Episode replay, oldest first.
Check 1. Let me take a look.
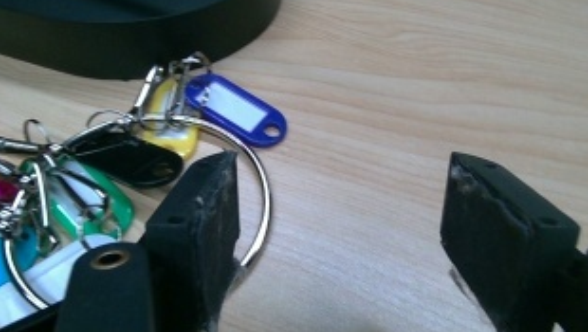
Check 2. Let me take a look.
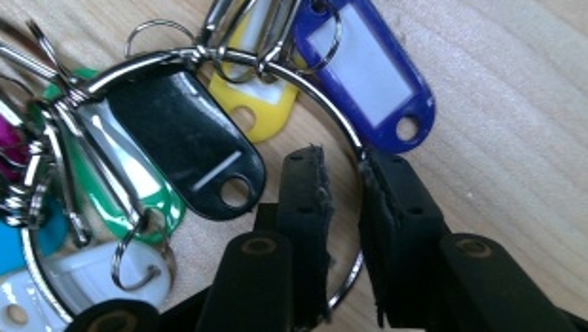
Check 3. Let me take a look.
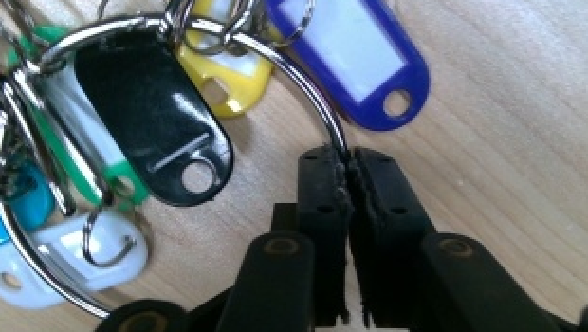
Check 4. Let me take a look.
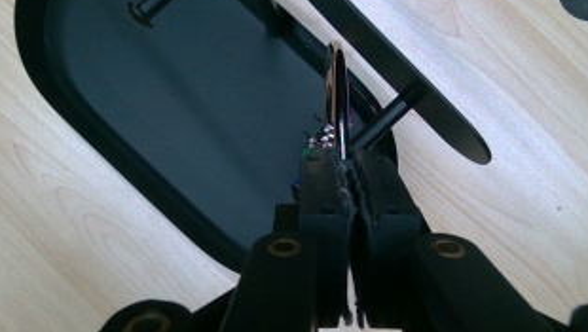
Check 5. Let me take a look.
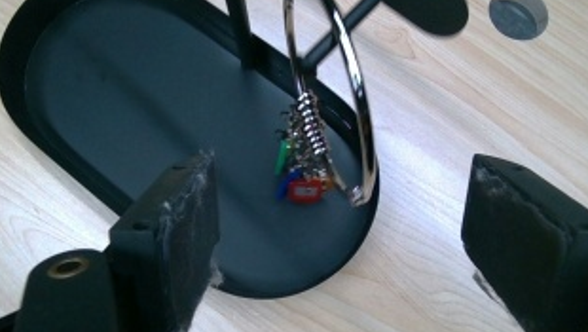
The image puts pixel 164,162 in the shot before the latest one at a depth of 30.6 centimeters.
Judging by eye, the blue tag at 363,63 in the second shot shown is 10.3 centimeters from the camera.
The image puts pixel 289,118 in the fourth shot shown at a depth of 29.7 centimeters.
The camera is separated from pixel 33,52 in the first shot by 18.7 centimeters.
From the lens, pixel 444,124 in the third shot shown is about 10.2 centimeters away.
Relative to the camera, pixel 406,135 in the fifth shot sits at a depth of 31.0 centimeters.
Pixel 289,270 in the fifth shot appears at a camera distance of 28.6 centimeters.
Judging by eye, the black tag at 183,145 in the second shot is 9.9 centimeters from the camera.
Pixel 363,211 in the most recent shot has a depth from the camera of 29.5 centimeters.
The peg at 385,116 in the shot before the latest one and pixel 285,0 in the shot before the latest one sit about 23.0 centimeters from each other.
